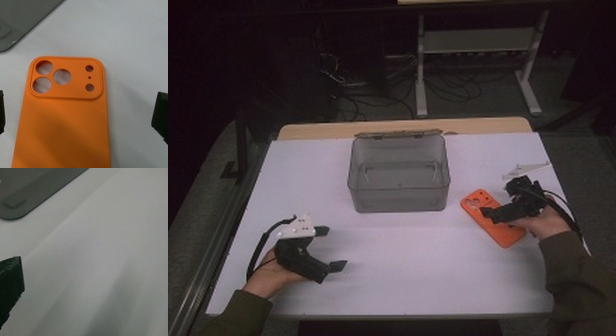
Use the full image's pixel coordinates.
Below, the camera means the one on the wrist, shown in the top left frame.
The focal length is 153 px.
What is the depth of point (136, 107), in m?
0.141
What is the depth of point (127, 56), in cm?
16.6
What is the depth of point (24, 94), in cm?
13.7
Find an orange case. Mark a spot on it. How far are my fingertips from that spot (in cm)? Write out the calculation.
Where the fingertips would meet: pixel (74, 92), depth ≈ 11.2 cm
Orange case: pixel (68, 115), depth ≈ 12.8 cm
Forward = object depth - fingertip depth = 12.8 - 11.2 = 1.6 cm
Right of the fingertips ≈ -0.4 cm
Down from the fingertips ≈ 2.0 cm
Total distance = sqrt(forward^2 + right^2 + down^2) = sqrt(1.6^2 + (-0.4)^2 + 2.0^2) = 2.6 cm
